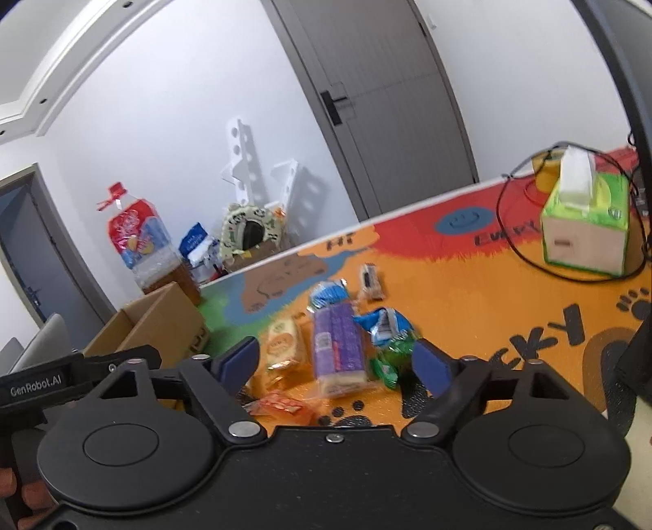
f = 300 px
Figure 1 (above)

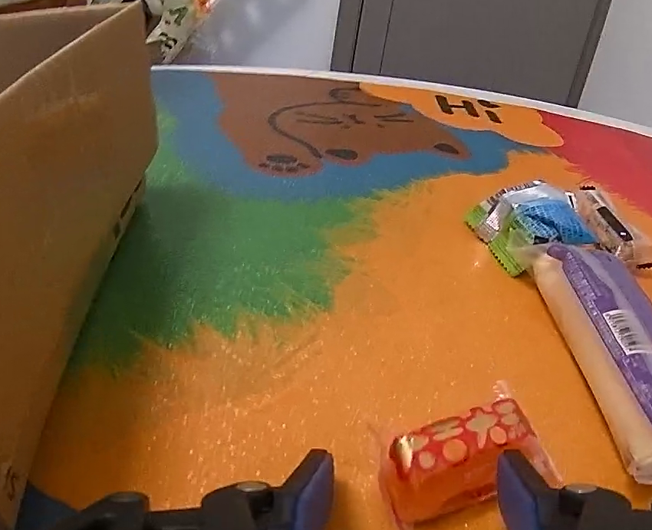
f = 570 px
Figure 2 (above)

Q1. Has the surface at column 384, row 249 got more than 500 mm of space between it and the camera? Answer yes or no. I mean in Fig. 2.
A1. No

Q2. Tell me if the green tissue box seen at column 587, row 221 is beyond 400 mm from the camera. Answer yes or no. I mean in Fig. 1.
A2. No

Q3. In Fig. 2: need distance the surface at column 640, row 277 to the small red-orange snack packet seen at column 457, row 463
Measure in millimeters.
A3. 193 mm

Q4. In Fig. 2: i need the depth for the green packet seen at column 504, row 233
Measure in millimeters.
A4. 269 mm

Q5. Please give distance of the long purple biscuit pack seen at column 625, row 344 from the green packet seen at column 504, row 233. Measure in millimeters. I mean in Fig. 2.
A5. 97 mm

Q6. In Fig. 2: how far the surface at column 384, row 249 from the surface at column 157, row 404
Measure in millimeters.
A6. 131 mm

